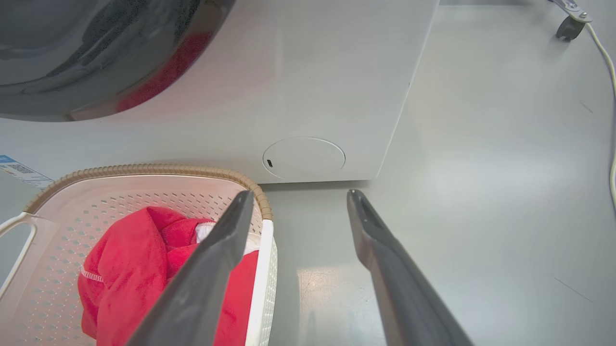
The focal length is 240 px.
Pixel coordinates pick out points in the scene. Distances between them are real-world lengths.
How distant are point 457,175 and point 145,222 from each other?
46.5 cm

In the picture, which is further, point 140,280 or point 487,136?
point 487,136

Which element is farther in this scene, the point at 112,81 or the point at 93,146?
the point at 93,146

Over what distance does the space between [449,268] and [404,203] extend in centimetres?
11.0

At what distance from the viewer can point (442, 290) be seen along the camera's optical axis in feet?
1.02

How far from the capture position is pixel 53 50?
0.545ft

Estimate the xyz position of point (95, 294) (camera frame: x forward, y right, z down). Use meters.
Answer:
(0.269, -0.249, 0.122)

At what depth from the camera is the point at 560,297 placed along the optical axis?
0.29m

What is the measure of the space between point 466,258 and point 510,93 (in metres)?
0.38

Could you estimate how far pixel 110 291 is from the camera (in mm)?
244

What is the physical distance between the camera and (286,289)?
1.086 ft

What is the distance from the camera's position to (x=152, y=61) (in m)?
0.18

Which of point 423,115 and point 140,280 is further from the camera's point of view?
point 423,115

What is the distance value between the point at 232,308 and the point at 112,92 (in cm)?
22.2

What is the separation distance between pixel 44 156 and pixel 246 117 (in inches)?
12.32

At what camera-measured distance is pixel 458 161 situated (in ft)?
1.34

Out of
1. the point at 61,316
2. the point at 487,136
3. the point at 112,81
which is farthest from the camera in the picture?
the point at 487,136

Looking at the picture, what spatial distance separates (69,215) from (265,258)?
0.28m

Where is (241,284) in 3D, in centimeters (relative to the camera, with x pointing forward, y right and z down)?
(24.0, -6.8, 9.5)

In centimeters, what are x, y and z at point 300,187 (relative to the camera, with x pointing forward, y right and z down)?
(41.0, -1.4, -0.7)

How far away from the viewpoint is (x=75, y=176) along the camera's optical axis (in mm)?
275

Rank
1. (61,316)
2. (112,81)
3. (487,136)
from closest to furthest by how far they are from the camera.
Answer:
(112,81) < (61,316) < (487,136)

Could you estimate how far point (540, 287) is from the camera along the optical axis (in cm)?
29.9
